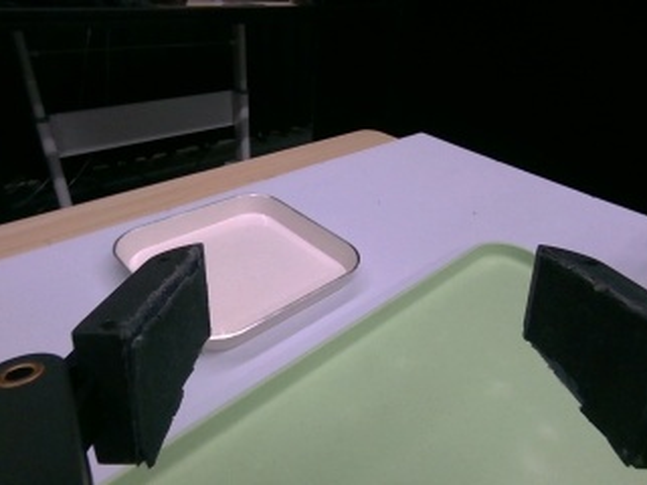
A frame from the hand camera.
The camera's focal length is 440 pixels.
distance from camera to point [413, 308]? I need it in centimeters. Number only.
31.8

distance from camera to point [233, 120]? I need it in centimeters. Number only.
192.2

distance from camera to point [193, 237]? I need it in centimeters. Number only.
38.6

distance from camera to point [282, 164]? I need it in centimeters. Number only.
57.7

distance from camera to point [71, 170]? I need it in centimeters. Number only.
194.4

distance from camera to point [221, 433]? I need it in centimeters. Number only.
22.7

